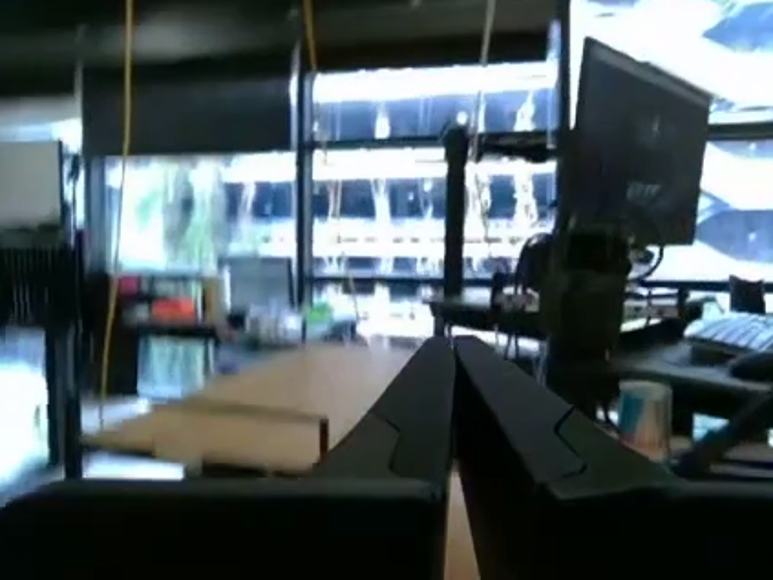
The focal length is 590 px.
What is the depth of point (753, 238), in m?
3.034
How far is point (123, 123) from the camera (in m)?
3.562
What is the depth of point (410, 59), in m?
3.217
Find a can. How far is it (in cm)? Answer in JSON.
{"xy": [647, 397], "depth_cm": 60.7}
